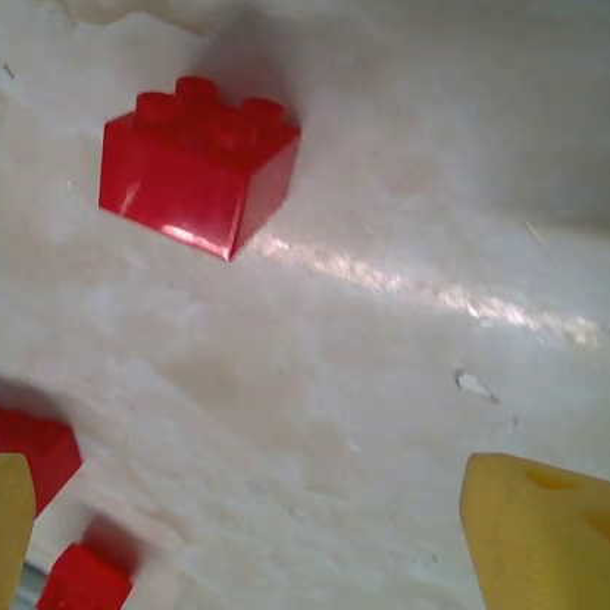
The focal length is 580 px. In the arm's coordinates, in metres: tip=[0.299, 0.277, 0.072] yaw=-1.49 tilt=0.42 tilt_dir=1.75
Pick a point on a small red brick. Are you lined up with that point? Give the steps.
Small red brick: at (200, 169)
Spot straight below the gripper: (350, 296)
Gap right in the picture ≈ -0.024 m
Gap up in the picture ≈ 0.040 m
Picture right, in the arm's axes = (cos(yaw), sin(yaw)) = (cos(-1.49), sin(-1.49)) = (0.081, -0.997)
Picture up, in the arm's axes = (-sin(yaw), cos(yaw)) = (0.997, 0.081)
Move = gap right × picture right + gap up × picture up = -0.024 × (0.081, -0.997) + 0.040 × (0.997, 0.081) = (0.038, 0.027) m
Goal = tip + move = (0.299, 0.277) + (0.038, 0.027) = (0.337, 0.304) m
Distance to move = √(0.038² + 0.027²) = 0.047 m
Lined up (within 0.02 m)? 0.047 ≥ 0.02, so no
